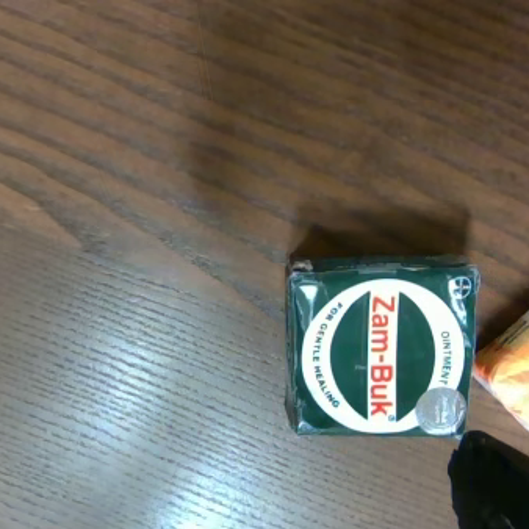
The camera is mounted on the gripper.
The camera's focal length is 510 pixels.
Operator: What's the range from the camera to the green Zam-Buk box at (379, 310)? Give it in inches. Just the number.
Robot: 6.8
Operator: Not the length, the width: how wide is the green Zam-Buk box at (379, 310)? Give it in inches. Just the number.
Robot: 2.4
